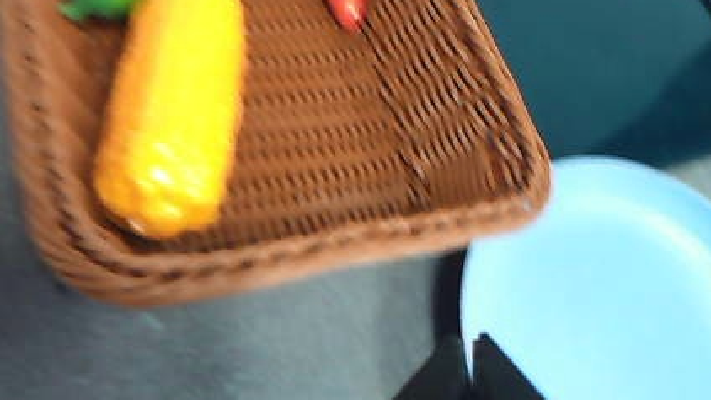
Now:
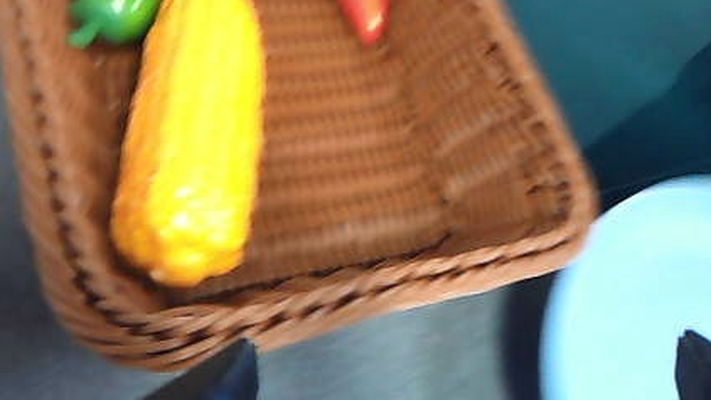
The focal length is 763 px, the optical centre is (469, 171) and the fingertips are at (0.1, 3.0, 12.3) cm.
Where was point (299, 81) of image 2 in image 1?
[280, 62]
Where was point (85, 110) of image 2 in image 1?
[73, 77]
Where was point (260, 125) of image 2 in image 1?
[239, 96]
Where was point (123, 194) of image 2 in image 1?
[105, 149]
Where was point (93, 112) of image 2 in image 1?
[81, 79]
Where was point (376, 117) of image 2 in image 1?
[353, 97]
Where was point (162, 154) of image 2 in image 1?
[143, 115]
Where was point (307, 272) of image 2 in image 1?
[281, 232]
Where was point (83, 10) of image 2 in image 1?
out of view
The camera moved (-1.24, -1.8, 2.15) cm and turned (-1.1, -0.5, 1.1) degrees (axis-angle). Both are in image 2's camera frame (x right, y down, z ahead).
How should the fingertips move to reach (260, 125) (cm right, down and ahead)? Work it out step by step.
Same point in image 1: (239, 96)
Lens distortion: small
Corrected for the turn = (239, 96) rotated by (1.1, 0.5, -1.1) degrees = (244, 86)
Disparity in y = 86 - 125 = -39 px
Pixels from centre = 86 - 171 = -85 px
Depth = (focal length × move down - pixels from centre × move ahead) / disparity = (763 × (-1.8) - (-85) × 2.15) / (-39) = (-1373.4 - (-182.75)) / (-39) = -1190.65 / (-39) = 30.5 cm
Right of the camera = (x - centre x) × depth / focal length = (260 - 469) × 30.5 / 763 = -8.4 cm
Down from the camera = (y - centre y) × depth / focal length = (125 - 171) × 30.5 / 763 = -1.8 cm
From the fingertips = (right, down, depth) - fingertips = (-8.4, -1.8, 30.5) - (0.1, 3.0, 12.3) = (-8.5, -4.8, 18.2) cm
Between the fingers? no
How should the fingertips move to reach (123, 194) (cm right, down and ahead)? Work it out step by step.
Same point in image 1: (105, 149)
Lens distortion: small
Corrected for the turn = (105, 149) rotated by (1.1, 0.5, -1.1) degrees = (112, 141)
Disparity in y = 141 - 194 = -53 px
Pixels from centre = 141 - 171 = -30 px
Depth = (focal length × move down - pixels from centre × move ahead) / disparity = (763 × (-1.8) - (-30) × 2.15) / (-53) = (-1373.4 - (-64.5)) / (-53) = -1308.9 / (-53) = 24.7 cm
Right of the camera = (x - centre x) × depth / focal length = (123 - 469) × 24.7 / 763 = -11.2 cm
Down from the camera = (y - centre y) × depth / focal length = (194 - 171) × 24.7 / 763 = 0.7 cm
From the fingertips = (right, down, depth) - fingertips = (-11.2, 0.7, 24.7) - (0.1, 3.0, 12.3) = (-11.3, -2.3, 12.4) cm
Between the fingers? no
